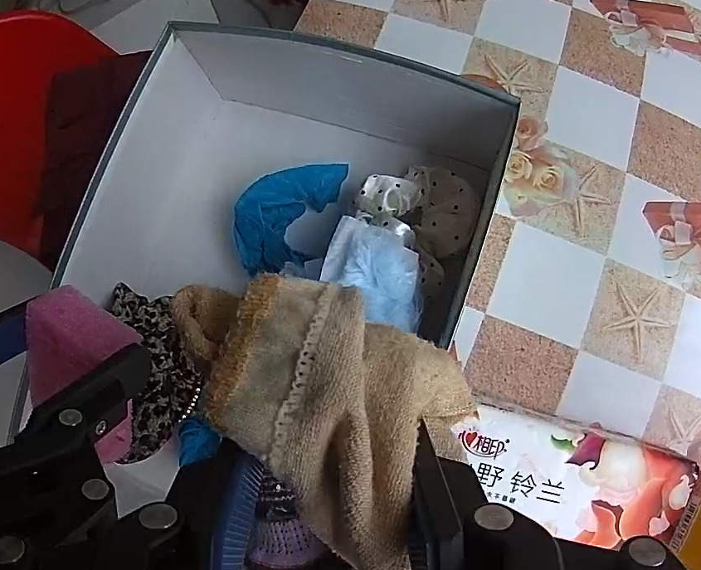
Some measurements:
What distance separates the spot at pixel (x=106, y=115) from the camera? Round it. Reply in plain English.

The depth is 63 cm.

is the tan knit sock @ (x=323, y=387) nearer to camera compared to the spot at pixel (x=445, y=8)
True or false?

true

Which of the two, the spot at pixel (x=655, y=278) or the spot at pixel (x=496, y=484), is further from the camera? Reply in plain English.

The spot at pixel (x=655, y=278), by depth.

Say the depth of the spot at pixel (x=481, y=266). Round it. Reply in plain English.

Estimated at 32 cm.

What's the depth to the spot at pixel (x=606, y=306)? Round it. Reply in plain English.

Close to 30 cm.

